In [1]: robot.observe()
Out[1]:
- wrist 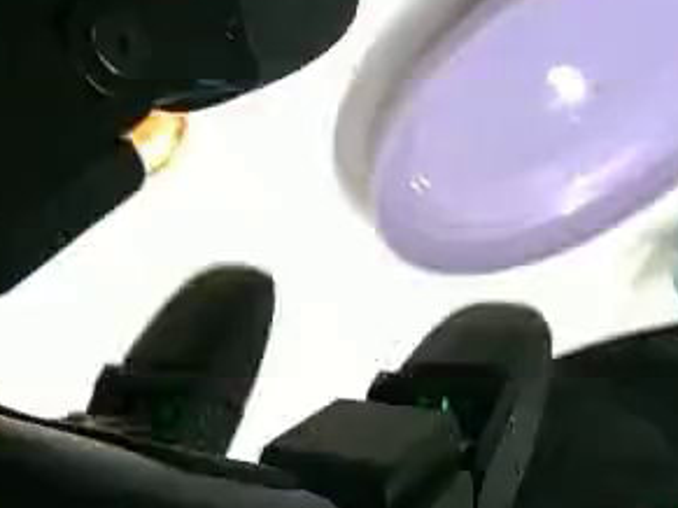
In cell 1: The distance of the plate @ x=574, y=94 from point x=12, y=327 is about 254 millimetres.
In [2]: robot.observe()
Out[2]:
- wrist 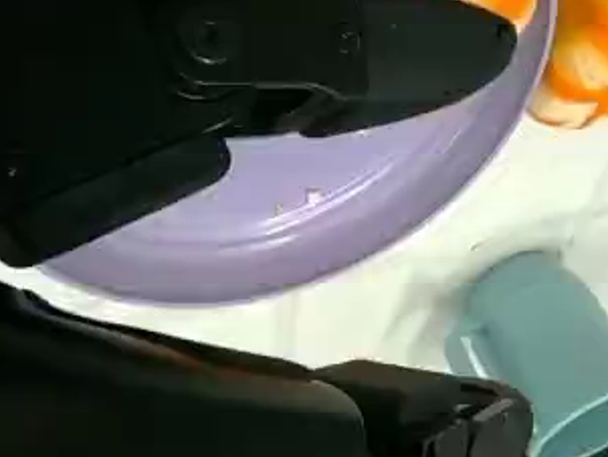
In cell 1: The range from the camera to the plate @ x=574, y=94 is 394 millimetres.
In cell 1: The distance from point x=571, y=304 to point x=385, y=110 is 271 millimetres.
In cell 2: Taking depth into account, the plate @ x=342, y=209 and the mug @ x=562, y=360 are 146 millimetres apart.
